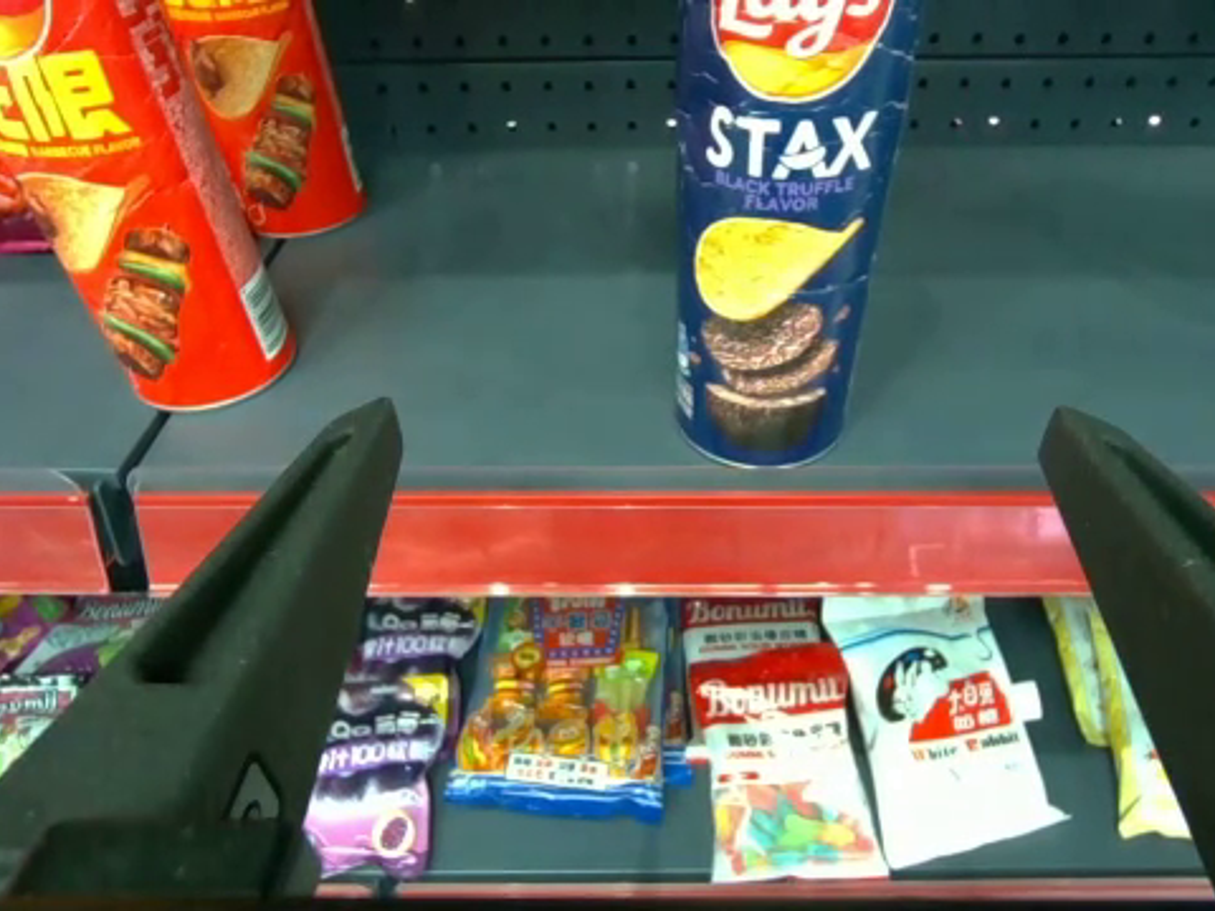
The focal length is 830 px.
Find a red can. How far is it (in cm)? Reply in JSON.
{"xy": [62, 67], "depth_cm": 24.9}
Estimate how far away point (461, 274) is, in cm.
40.4
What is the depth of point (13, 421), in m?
0.334
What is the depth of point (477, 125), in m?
0.500
